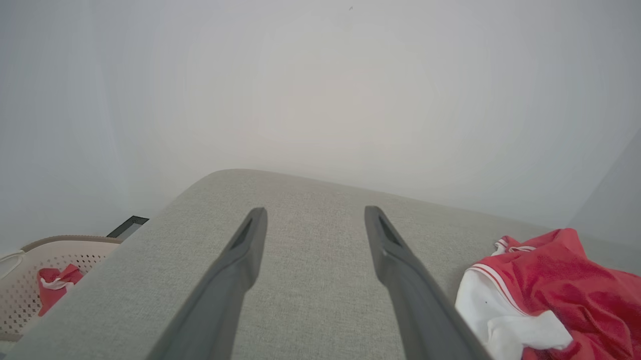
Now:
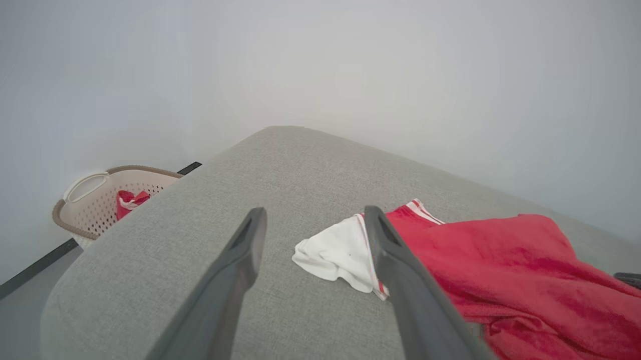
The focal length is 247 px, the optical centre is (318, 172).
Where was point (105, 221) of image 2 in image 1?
[26, 308]
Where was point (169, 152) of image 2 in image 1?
[99, 212]
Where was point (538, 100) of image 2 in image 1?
[464, 118]
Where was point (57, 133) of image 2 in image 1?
out of view
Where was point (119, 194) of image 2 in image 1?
[40, 273]
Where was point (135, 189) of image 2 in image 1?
[61, 263]
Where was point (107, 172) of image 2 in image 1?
[22, 250]
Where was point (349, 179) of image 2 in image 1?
[301, 225]
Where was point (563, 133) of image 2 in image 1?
[490, 144]
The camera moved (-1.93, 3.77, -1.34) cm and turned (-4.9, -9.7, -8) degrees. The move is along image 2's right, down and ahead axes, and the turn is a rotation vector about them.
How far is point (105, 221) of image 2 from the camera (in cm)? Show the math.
Match in image 1: (26, 308)
Lens distortion: too large to triangulate
Depth by eye ≈ 61.0 cm
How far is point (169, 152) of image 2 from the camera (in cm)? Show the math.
Match in image 1: (99, 212)
Lens distortion: too large to triangulate
Depth by eye ≈ 79.3 cm
